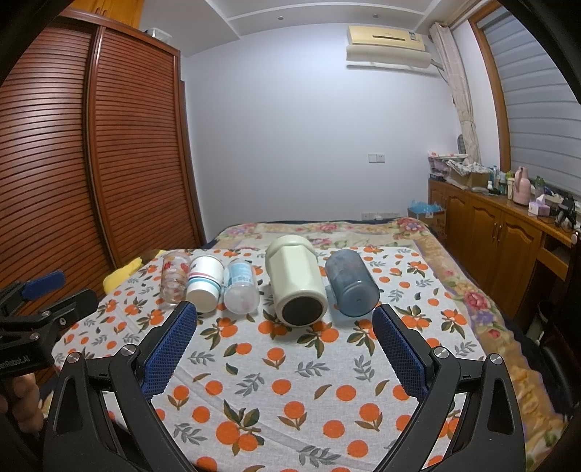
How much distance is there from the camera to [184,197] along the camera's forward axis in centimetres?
132.7

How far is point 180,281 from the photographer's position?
1.170ft

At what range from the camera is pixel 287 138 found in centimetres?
208.2

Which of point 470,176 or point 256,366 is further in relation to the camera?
point 470,176

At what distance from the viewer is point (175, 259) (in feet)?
1.318

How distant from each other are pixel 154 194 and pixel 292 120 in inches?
61.37

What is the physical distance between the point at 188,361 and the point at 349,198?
220.9 centimetres

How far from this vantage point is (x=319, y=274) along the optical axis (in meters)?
0.308

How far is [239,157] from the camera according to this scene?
87.53 inches

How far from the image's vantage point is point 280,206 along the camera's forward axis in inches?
92.75

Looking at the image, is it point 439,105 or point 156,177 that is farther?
point 439,105

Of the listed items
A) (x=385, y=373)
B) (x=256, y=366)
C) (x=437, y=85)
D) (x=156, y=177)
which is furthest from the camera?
(x=437, y=85)

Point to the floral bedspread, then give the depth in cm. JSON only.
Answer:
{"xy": [327, 229], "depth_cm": 144.3}

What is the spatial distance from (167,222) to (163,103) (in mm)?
743

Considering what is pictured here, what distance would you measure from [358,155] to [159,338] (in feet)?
7.527

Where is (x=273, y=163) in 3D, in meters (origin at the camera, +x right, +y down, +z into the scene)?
(-0.110, -0.787, 2.197)

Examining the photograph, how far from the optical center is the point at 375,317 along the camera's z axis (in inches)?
4.22

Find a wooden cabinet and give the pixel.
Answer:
(501, 240)

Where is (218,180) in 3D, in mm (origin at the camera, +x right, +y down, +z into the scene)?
(-727, -663, 2347)
